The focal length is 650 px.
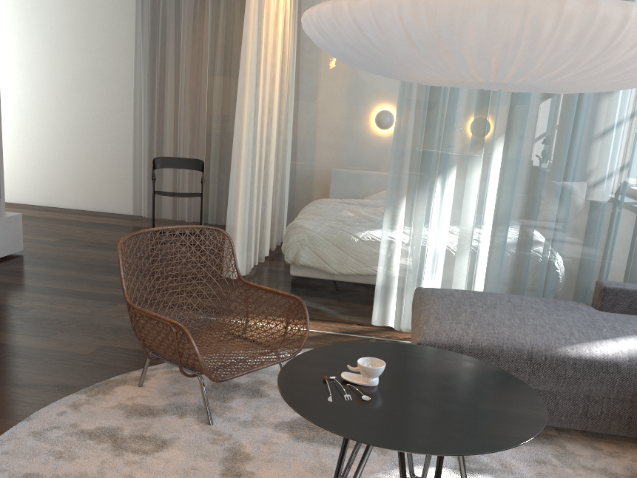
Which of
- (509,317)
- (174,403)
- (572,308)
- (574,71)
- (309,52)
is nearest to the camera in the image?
(574,71)

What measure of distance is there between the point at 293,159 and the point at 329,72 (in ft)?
1.72

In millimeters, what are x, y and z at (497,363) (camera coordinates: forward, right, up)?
(2688, 743, -517)

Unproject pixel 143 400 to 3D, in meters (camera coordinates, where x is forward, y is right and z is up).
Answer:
(2.86, -0.77, -0.72)

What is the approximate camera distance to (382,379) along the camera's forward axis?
6.93 feet

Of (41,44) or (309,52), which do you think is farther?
(41,44)

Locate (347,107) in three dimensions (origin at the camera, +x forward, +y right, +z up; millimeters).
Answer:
(3737, 162, 736)

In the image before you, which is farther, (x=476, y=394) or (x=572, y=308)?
(x=572, y=308)

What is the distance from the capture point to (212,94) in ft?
12.6

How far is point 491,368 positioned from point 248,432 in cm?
102

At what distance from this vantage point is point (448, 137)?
3684 millimetres

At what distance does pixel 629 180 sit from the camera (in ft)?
11.8

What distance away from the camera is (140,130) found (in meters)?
7.04

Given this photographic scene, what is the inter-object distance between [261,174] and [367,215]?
67 centimetres

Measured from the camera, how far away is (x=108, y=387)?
2967 mm

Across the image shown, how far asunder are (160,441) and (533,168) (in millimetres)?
2433

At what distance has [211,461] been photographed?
2.40 meters

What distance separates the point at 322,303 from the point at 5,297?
2.05 metres

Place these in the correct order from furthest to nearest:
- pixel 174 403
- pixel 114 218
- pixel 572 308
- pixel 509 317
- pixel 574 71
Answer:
pixel 114 218 → pixel 572 308 → pixel 509 317 → pixel 174 403 → pixel 574 71

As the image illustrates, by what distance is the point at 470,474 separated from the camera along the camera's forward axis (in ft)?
8.02

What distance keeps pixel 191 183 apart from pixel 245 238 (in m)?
3.20

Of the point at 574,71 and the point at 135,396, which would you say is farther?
the point at 135,396

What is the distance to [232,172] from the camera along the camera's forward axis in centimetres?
390
